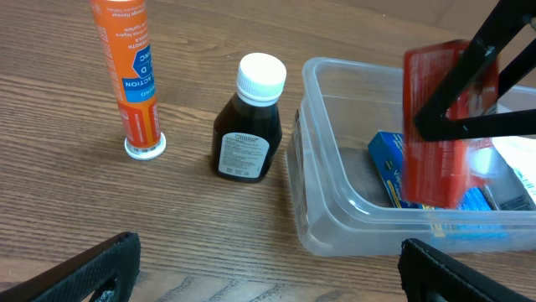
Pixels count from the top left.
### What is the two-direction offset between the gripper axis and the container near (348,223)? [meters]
0.043 to the right, 0.026 down

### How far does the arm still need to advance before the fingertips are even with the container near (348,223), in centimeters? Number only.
4.2

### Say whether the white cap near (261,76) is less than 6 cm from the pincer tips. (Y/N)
N

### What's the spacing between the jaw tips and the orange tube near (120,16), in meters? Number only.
0.136

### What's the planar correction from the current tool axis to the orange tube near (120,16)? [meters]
0.076 to the left, 0.074 up

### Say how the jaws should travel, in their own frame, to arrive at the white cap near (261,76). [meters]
0.003 to the left, 0.041 up, 0.092 forward

